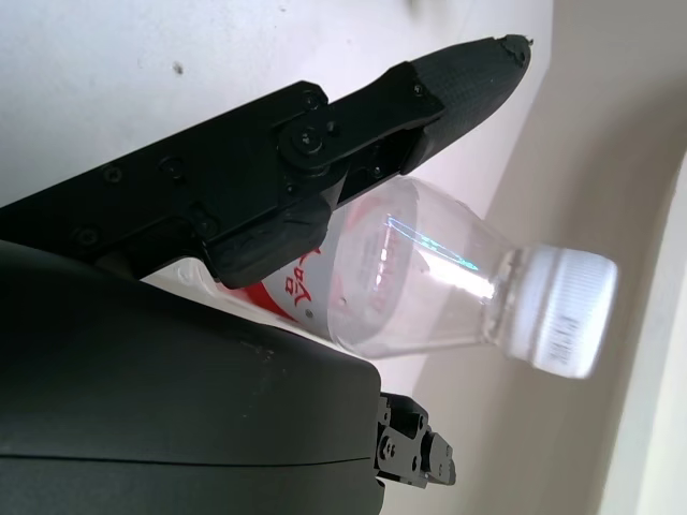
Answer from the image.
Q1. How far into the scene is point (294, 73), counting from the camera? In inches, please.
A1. 9.4

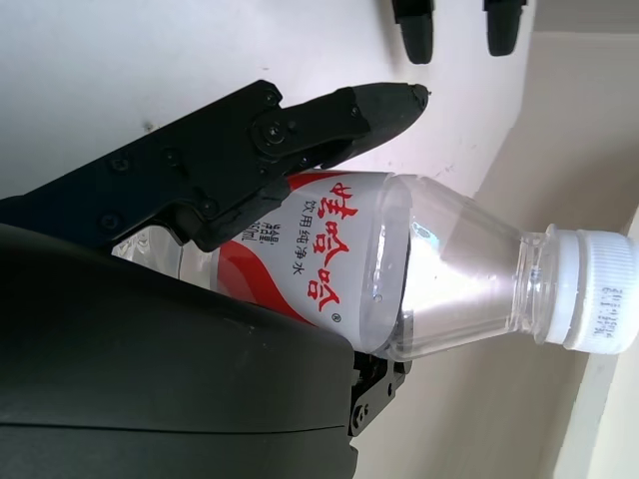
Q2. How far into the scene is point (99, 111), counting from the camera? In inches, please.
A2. 5.6

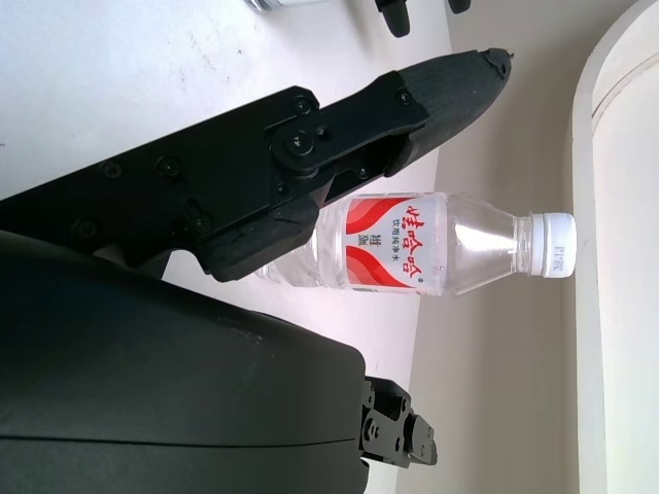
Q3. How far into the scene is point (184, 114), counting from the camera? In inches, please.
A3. 7.4

